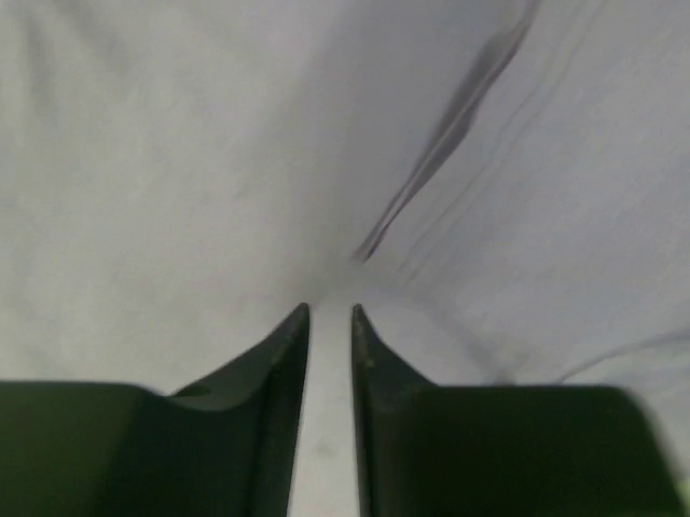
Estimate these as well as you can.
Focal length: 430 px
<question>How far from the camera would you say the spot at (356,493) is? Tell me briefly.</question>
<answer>From where the picture was taken, the spot at (356,493) is about 22 centimetres away.</answer>
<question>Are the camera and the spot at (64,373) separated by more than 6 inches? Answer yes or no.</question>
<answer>Yes</answer>
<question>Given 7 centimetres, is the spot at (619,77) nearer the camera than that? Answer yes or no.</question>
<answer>No</answer>
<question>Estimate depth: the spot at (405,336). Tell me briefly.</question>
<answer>The z-distance from the camera to the spot at (405,336) is 18 centimetres.</answer>
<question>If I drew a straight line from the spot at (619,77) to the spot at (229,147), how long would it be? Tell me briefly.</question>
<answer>The distance from the spot at (619,77) to the spot at (229,147) is 13 centimetres.</answer>
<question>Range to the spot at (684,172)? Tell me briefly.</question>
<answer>From where the picture was taken, the spot at (684,172) is about 15 centimetres away.</answer>
